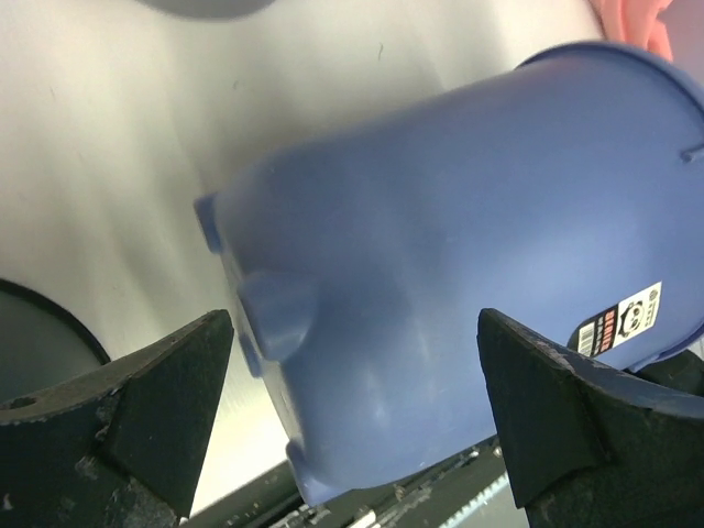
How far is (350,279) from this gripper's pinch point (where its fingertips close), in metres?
0.033

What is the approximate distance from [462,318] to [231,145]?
23.6 cm

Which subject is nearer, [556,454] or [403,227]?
[556,454]

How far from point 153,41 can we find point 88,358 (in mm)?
228

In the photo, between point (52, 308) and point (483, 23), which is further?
point (483, 23)

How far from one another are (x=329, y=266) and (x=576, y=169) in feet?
0.435

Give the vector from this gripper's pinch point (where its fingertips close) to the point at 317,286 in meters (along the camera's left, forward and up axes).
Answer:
(0.015, 0.030, 0.010)

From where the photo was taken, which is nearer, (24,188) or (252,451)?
(24,188)

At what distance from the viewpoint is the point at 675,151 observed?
0.226 meters

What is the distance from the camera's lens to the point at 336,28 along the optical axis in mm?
367

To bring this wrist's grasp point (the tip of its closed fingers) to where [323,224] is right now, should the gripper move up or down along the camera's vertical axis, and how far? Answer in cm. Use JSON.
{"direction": "up", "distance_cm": 3.6}

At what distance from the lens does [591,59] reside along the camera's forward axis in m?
0.254

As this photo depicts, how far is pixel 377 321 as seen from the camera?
0.586ft

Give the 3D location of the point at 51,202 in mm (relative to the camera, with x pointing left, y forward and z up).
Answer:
(206, 284, 40)

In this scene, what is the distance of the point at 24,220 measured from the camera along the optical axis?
0.278 meters

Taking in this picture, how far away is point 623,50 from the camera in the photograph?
25.4 cm

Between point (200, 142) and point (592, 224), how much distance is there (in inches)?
10.66

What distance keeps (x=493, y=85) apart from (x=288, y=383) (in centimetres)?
19.6

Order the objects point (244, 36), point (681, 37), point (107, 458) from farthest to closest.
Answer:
point (681, 37)
point (244, 36)
point (107, 458)

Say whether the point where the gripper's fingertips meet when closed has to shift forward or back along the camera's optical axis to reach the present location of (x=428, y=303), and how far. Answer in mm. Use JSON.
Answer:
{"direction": "forward", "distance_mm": 34}

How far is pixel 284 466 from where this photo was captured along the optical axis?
1.236 feet

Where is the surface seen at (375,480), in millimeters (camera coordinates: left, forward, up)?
(-8, 199, -101)

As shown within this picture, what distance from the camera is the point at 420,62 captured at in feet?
1.335

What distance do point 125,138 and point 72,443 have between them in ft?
0.947

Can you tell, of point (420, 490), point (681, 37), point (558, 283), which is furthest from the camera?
point (681, 37)

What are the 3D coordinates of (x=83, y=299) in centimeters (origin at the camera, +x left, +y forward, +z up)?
(19.2, 29.5, -2.5)

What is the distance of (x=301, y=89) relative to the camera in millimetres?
356
